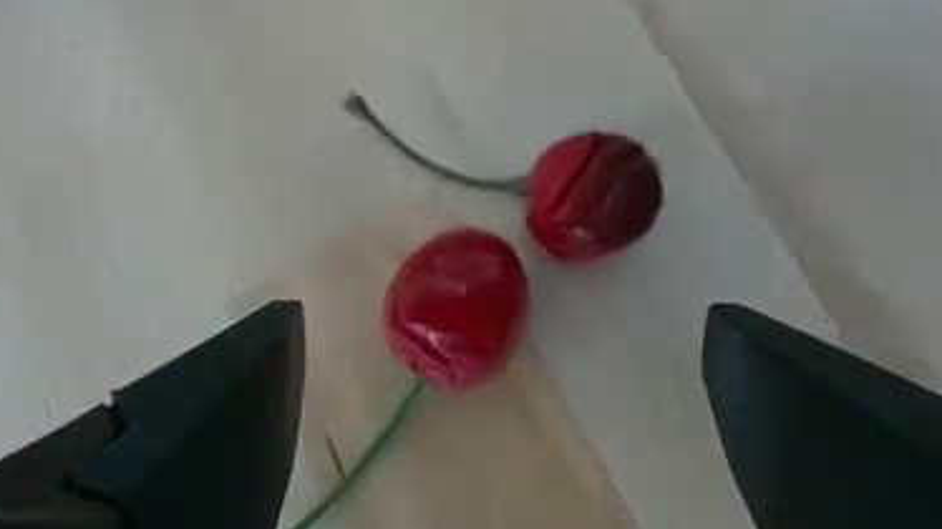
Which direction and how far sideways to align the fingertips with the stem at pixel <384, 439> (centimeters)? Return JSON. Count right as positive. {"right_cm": -1.8}
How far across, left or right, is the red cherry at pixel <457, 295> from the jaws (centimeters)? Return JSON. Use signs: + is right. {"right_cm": -0.7}
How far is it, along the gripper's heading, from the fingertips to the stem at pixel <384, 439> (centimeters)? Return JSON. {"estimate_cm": 1.7}
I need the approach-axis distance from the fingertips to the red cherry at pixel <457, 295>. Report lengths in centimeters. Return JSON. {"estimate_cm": 1.2}
